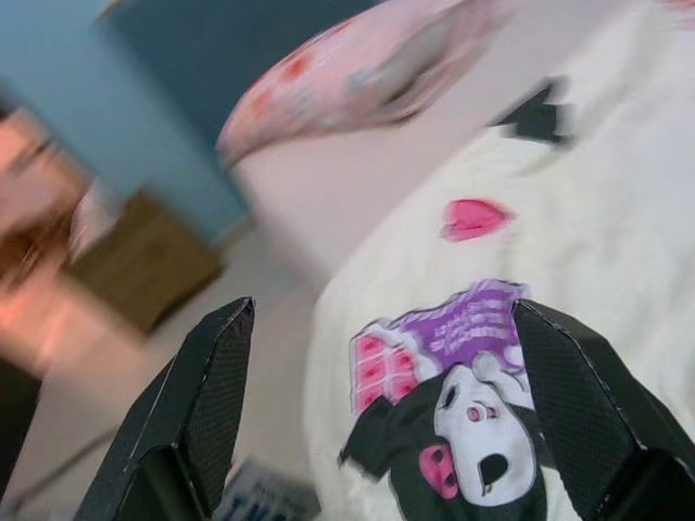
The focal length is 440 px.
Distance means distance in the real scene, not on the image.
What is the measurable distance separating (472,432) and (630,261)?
176mm

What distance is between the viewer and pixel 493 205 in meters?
0.459

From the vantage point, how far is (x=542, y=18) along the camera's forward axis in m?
0.840

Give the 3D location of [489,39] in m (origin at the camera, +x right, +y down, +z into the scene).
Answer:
(0.280, -0.426, 0.865)

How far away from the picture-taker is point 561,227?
398 mm

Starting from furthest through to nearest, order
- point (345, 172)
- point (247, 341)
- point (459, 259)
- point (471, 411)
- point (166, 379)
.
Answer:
point (345, 172) > point (459, 259) > point (471, 411) > point (247, 341) > point (166, 379)

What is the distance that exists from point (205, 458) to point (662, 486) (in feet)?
0.241

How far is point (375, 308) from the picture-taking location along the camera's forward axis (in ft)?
1.438

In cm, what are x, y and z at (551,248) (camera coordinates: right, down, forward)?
(18.0, -0.6, 38.8)

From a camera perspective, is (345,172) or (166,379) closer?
(166,379)

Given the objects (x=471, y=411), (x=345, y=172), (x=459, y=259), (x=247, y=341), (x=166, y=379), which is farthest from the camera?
(x=345, y=172)

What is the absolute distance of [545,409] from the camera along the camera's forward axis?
0.098 metres

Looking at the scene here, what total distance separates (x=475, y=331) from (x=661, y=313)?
12.4 centimetres

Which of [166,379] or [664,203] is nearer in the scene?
[166,379]

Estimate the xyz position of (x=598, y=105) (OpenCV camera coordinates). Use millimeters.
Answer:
(280, -167, 488)

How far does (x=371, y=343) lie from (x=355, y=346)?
0.019 m

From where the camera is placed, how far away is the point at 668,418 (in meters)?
0.070

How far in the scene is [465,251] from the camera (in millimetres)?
428

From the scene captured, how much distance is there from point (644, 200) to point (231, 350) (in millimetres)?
387

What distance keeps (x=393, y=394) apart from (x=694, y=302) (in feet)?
0.708

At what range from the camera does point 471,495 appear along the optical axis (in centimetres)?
27.3

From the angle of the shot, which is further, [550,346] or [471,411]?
[471,411]

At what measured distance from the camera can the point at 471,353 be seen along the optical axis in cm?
34.0
